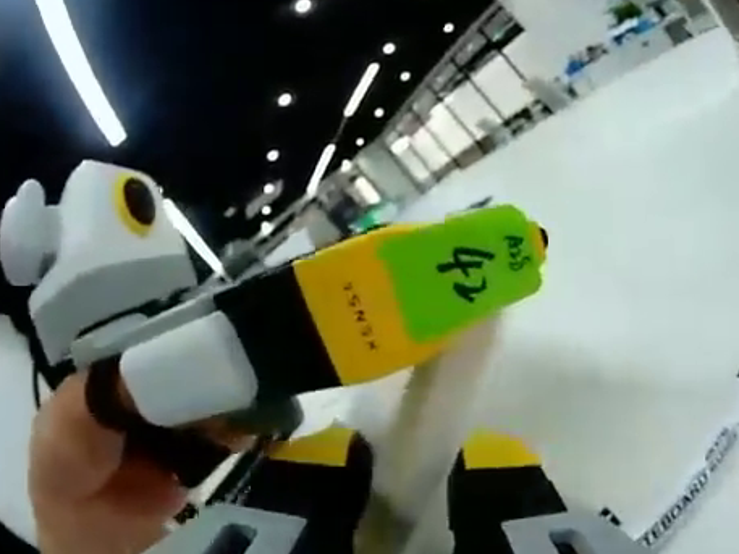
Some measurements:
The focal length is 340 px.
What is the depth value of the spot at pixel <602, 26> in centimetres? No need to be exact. 291
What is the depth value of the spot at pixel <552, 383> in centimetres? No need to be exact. 13
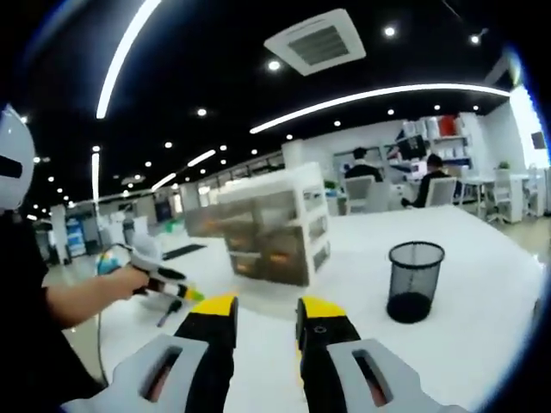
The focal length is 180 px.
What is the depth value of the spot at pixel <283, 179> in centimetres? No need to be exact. 33
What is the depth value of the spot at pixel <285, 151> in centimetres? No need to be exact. 569
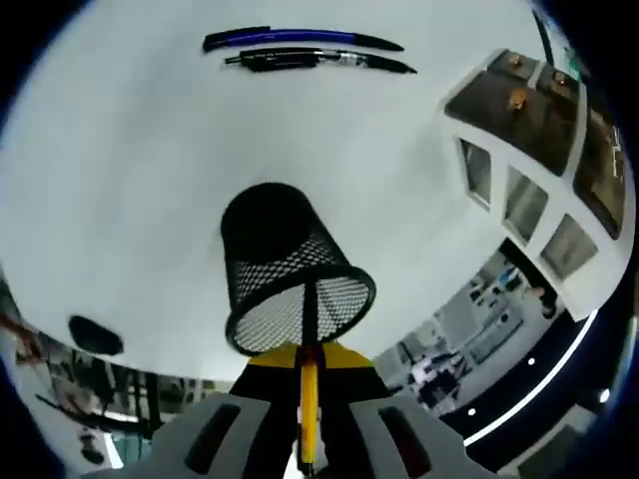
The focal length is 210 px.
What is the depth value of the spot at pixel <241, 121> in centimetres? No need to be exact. 11
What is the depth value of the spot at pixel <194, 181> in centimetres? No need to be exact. 13
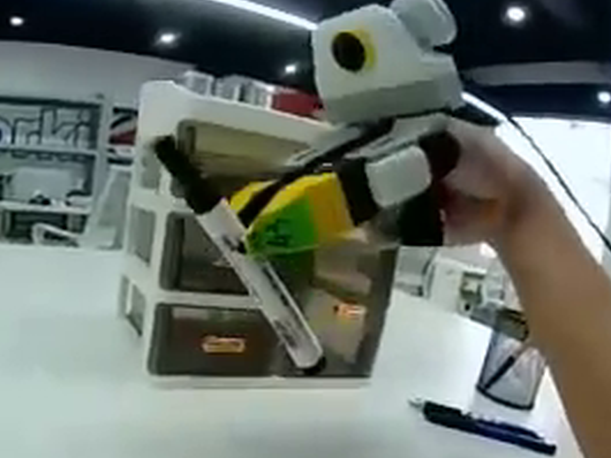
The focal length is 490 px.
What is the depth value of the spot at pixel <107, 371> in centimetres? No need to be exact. 36
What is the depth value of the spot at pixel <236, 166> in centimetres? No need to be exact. 37
